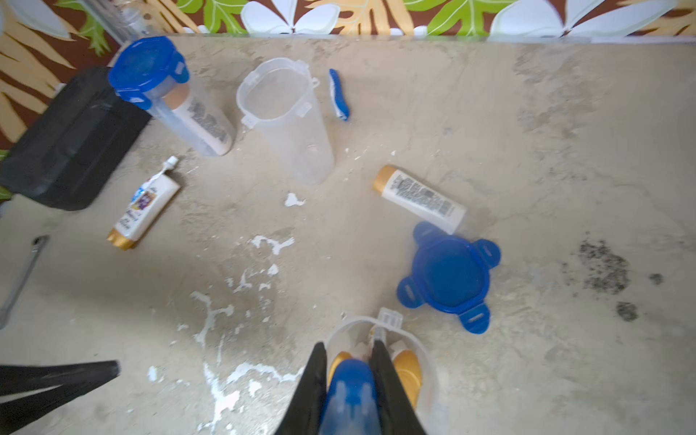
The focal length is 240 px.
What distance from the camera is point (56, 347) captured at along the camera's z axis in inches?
13.64

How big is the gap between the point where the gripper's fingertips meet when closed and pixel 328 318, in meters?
0.22

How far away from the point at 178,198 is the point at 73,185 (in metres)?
0.17

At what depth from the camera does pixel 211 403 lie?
0.29 metres

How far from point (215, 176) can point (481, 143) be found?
41.5 centimetres

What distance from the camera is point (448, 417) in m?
0.25

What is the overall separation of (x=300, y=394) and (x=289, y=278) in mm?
271

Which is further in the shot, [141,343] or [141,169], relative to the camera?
[141,169]

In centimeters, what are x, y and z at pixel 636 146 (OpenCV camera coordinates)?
(37.2, -8.4, 31.3)

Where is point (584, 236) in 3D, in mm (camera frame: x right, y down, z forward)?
(279, 22, 286)

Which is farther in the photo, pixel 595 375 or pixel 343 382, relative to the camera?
pixel 595 375

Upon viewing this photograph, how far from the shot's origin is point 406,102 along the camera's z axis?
0.40m

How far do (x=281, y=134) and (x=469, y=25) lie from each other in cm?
41.4

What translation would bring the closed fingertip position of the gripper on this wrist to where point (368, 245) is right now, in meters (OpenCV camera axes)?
(0.029, -0.015, 0.228)

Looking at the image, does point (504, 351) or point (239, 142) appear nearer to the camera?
point (504, 351)

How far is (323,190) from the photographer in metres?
0.36

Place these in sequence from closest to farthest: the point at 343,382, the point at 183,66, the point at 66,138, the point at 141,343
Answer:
1. the point at 343,382
2. the point at 183,66
3. the point at 141,343
4. the point at 66,138

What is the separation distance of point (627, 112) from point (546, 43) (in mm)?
155

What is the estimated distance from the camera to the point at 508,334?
266 millimetres

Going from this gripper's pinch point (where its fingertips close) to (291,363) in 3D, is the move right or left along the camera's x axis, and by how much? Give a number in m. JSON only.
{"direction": "left", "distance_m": 0.066}

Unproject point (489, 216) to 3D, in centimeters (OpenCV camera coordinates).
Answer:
(18.2, 0.0, 31.2)

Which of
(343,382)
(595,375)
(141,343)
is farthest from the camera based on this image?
(141,343)

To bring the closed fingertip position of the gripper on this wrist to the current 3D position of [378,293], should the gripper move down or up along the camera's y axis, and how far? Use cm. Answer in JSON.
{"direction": "down", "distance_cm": 3.8}

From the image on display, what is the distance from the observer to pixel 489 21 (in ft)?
1.39

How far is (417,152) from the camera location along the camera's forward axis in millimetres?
360

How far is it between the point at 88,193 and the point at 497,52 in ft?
2.37

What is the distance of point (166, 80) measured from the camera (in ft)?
0.96
